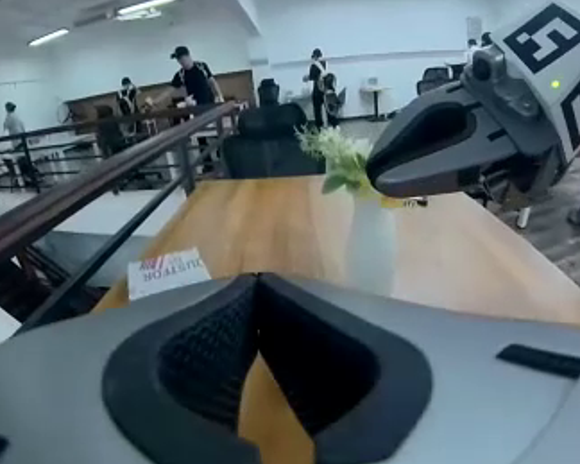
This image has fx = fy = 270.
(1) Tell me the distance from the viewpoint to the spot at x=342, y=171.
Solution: 15.5 inches
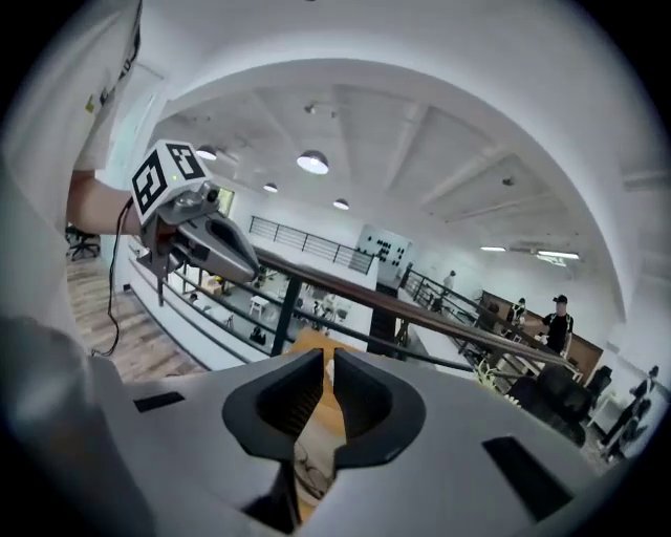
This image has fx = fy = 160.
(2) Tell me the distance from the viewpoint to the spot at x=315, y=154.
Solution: 78.3 inches
